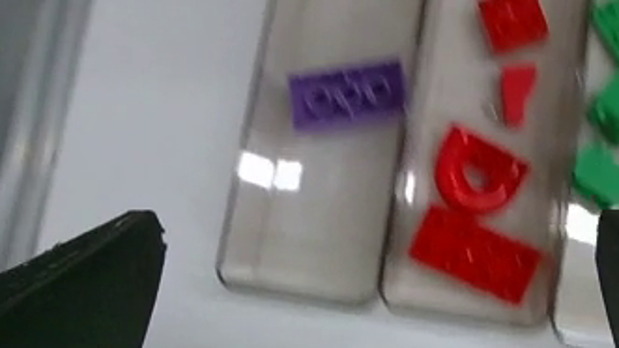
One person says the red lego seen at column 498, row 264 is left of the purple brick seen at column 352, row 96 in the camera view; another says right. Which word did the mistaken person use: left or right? left
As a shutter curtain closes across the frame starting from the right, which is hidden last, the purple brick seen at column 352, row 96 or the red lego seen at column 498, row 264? the purple brick
